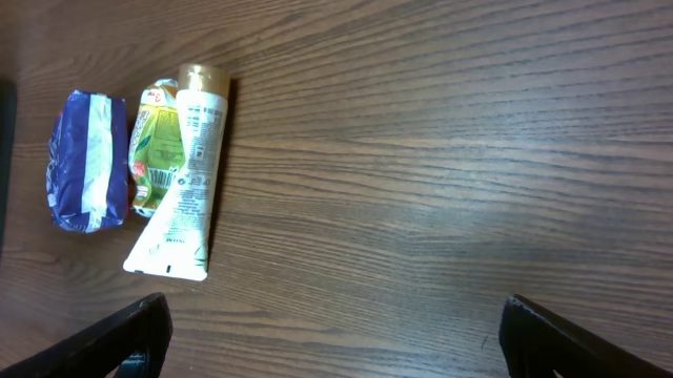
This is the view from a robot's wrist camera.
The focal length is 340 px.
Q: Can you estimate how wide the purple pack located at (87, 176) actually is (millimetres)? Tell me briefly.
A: Looks like 71 millimetres.
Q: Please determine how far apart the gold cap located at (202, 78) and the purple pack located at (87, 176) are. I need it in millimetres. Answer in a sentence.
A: It comes to 144 millimetres.
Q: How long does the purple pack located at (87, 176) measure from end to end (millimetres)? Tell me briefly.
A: Roughly 135 millimetres.
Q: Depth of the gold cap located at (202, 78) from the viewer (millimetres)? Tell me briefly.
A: About 313 millimetres.
